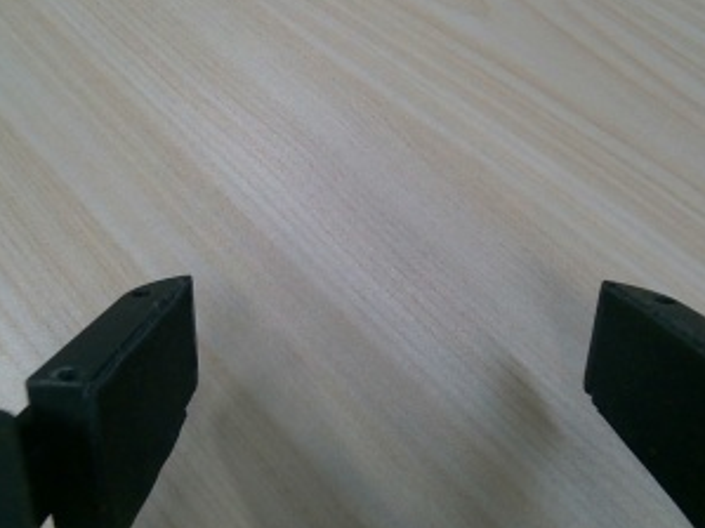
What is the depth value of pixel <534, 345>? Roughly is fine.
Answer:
118 millimetres.
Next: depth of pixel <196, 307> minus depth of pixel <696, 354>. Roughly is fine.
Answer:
50 millimetres.
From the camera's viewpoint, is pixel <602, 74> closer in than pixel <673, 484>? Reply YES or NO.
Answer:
NO.
